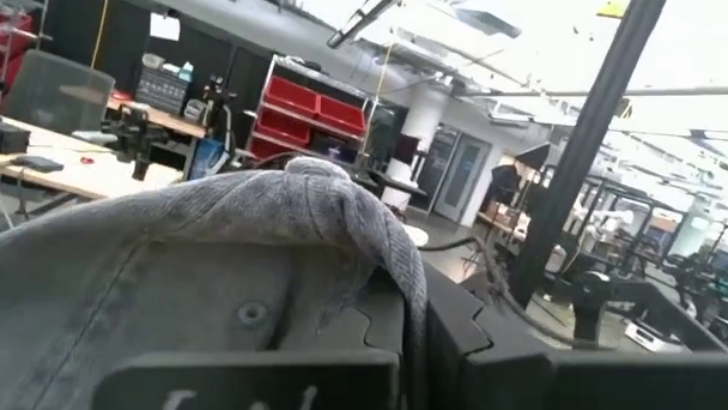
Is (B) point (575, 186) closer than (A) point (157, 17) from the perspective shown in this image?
Yes

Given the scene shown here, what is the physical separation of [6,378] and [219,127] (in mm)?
3791

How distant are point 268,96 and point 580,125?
3773mm

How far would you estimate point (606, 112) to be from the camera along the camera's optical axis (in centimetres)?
52.1

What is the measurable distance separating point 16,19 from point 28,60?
5.137 feet

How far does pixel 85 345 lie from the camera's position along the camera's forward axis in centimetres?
10.7

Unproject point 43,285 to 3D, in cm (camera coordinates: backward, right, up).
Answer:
(-10.5, -8.6, -2.2)

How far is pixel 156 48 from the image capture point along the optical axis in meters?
3.729

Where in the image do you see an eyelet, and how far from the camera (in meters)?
[252,314], 0.115 meters

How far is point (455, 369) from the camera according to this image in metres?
0.063

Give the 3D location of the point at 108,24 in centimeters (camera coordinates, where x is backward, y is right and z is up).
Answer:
(-356.0, -232.2, 163.7)

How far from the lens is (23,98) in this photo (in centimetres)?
219.3

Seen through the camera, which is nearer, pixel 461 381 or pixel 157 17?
pixel 461 381

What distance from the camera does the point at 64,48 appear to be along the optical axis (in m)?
3.476

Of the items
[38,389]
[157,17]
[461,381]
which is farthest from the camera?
[157,17]

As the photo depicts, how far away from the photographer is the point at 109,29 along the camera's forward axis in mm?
3567

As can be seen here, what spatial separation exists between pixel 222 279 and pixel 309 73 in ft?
14.186

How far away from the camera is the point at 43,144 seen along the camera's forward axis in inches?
68.23
